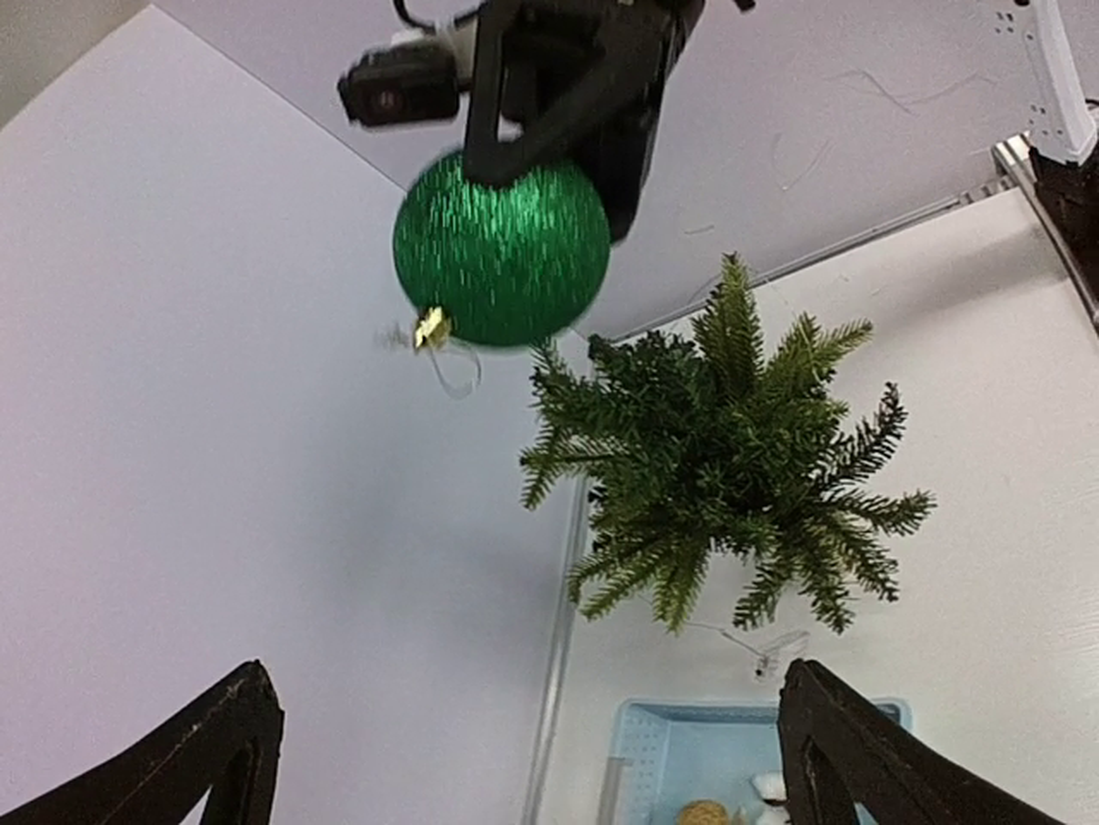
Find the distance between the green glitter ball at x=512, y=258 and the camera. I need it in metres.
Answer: 0.167 metres.
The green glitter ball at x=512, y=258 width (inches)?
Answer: 2.7 inches.
